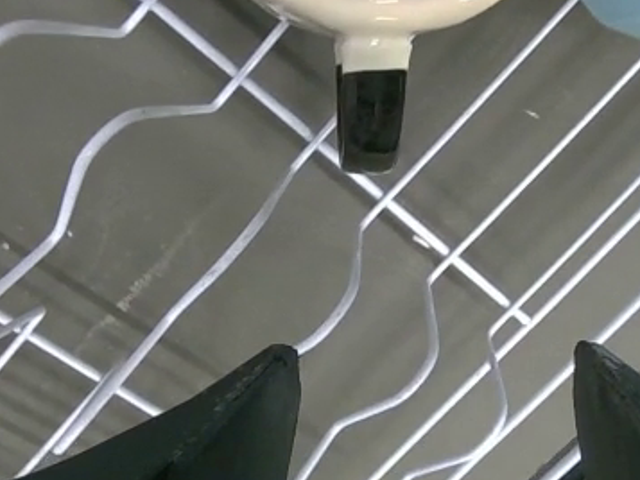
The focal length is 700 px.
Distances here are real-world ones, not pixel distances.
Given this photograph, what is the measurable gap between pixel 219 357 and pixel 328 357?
0.134 ft

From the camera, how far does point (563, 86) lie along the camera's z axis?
23.9cm

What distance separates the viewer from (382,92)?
0.146 meters

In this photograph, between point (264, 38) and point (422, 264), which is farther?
point (422, 264)

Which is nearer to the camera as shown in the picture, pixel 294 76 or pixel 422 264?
pixel 294 76

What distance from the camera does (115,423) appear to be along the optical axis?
278mm

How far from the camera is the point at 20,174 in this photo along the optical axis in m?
0.244

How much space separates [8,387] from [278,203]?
120 mm

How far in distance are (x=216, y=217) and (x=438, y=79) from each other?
0.090 metres

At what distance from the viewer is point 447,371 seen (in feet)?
0.908

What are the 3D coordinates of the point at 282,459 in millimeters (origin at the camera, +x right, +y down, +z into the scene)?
(-7, 43, 139)

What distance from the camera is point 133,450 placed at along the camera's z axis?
9.4cm

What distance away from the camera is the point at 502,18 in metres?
0.231

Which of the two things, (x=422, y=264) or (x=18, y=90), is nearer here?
(x=18, y=90)

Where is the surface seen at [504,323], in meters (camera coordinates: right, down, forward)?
(0.073, 0.033, 0.270)

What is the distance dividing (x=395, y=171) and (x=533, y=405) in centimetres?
12.0

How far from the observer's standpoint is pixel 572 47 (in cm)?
23.5

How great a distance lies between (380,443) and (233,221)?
0.111 meters

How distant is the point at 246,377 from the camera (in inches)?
4.98

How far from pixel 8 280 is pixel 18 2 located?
9.1cm

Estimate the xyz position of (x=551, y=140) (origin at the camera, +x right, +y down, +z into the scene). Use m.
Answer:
(0.083, -0.036, 0.246)
